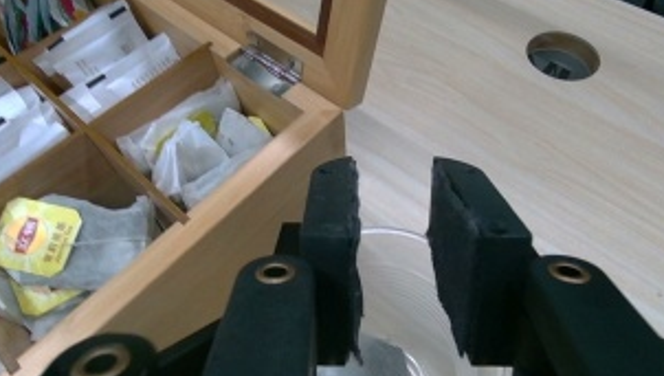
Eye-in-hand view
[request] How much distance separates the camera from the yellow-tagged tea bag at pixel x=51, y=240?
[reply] 19.8 centimeters.
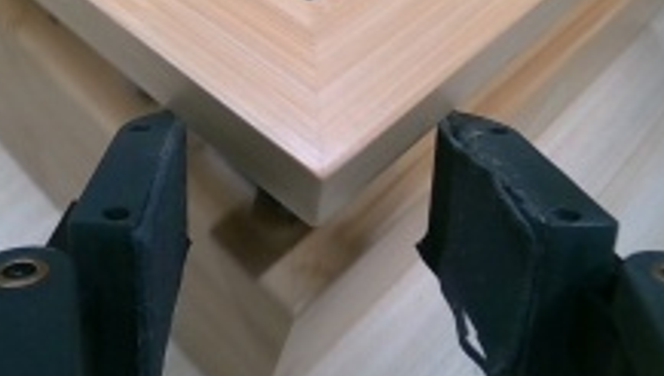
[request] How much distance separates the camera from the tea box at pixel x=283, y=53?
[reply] 9.0 centimeters.
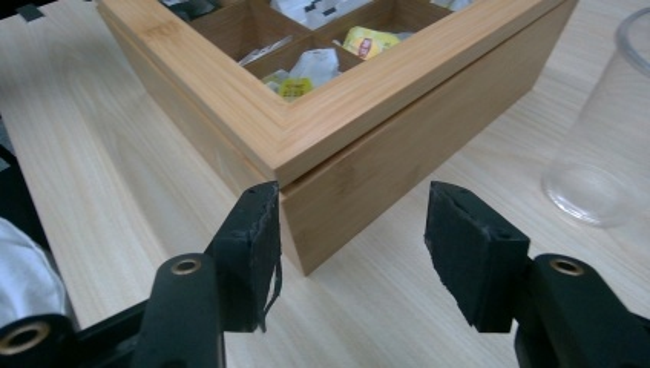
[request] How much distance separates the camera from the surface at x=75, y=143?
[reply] 26.0 centimeters.
